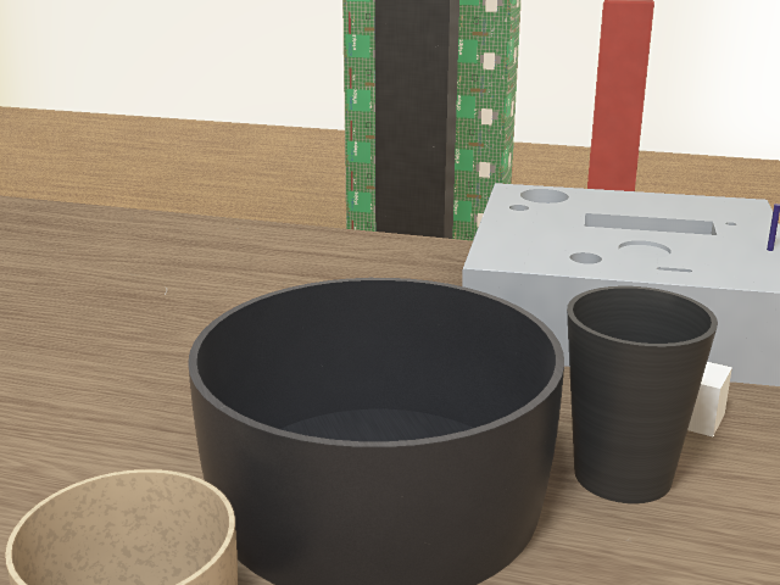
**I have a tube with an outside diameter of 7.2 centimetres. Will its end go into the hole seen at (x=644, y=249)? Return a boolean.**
False

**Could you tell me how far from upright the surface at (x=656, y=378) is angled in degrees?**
7

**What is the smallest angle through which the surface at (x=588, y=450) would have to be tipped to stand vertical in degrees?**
7

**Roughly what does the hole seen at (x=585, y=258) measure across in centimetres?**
2.1

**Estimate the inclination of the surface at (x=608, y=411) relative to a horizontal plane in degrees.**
83

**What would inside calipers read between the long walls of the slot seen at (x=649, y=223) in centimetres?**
3.1

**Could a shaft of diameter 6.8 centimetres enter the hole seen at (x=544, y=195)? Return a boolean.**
False

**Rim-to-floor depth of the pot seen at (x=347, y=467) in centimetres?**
8.2

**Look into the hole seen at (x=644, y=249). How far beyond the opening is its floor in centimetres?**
0.3

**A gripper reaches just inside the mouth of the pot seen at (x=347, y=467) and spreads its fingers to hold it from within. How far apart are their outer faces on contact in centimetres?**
17.4

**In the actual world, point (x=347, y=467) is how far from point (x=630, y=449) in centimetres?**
16.4

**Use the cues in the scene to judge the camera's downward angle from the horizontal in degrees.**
23

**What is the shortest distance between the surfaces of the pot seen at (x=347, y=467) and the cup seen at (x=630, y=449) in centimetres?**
0.8

